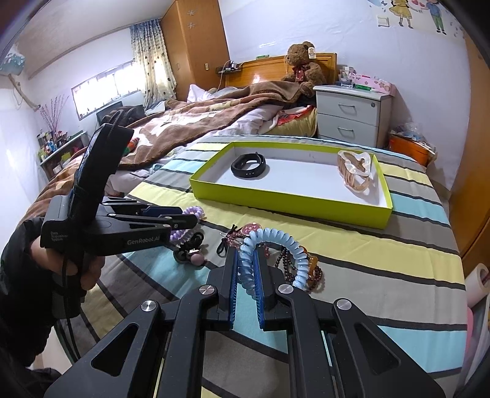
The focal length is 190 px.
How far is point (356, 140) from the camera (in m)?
0.86
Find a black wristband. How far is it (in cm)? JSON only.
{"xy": [240, 162], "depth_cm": 32.9}
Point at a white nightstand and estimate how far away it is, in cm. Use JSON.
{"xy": [351, 115], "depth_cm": 80.0}
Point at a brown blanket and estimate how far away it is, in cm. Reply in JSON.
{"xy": [167, 130], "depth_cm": 83.6}
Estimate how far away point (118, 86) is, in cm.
185.7
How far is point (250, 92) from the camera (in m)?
1.21
